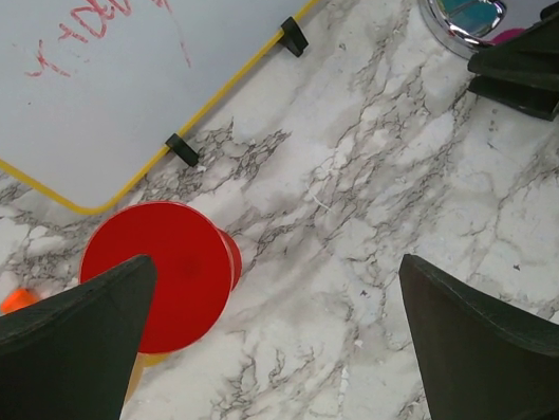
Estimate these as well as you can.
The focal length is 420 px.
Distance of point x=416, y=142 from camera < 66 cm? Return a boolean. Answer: true
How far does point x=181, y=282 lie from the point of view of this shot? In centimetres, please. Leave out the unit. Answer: 23.0
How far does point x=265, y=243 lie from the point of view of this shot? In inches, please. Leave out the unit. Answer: 15.6
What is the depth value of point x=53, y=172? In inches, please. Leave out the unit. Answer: 13.0
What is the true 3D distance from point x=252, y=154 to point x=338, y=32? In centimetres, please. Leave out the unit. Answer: 15.3
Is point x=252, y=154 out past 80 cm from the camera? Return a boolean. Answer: false
